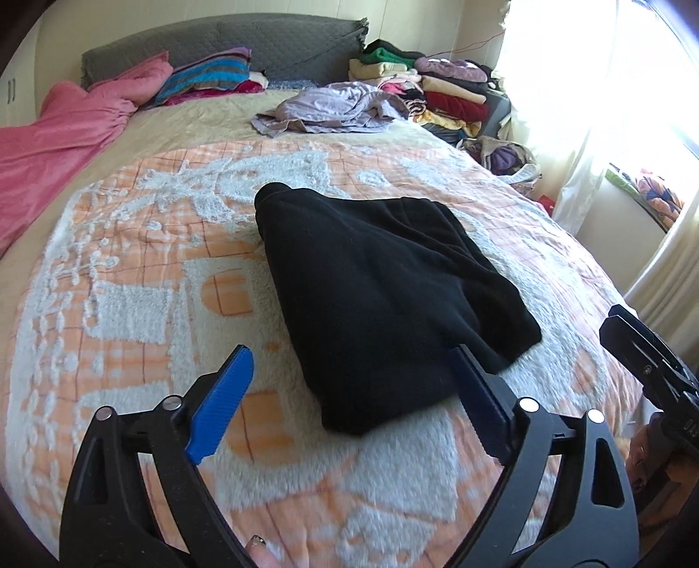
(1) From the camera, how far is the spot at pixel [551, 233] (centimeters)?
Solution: About 43.2 centimeters.
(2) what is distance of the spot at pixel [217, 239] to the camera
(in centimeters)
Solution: Somewhere near 27.4 centimeters.
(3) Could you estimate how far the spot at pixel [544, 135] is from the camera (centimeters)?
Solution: It's about 124.0 centimeters away.
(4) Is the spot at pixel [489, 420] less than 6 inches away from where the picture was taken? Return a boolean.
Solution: true
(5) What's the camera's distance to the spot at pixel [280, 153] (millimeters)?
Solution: It's about 476 millimeters away.
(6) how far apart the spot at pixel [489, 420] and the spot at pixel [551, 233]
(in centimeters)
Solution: Just about 53.6 centimeters.
